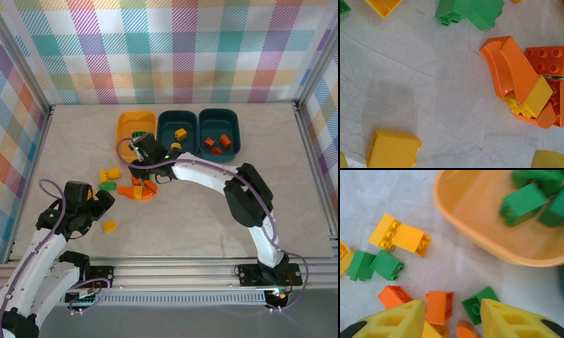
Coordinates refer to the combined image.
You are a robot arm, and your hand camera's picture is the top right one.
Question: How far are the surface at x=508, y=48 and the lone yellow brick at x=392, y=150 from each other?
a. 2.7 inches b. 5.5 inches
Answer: b.

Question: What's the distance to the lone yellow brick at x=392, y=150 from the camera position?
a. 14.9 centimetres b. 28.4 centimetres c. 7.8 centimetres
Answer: a.

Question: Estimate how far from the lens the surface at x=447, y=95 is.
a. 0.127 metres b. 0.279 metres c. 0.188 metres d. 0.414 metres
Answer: c.

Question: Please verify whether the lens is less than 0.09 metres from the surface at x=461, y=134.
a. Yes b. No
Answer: b.

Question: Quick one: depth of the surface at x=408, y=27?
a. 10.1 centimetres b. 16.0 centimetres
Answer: b.

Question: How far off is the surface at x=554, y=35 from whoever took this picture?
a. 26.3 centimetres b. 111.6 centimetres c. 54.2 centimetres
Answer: a.

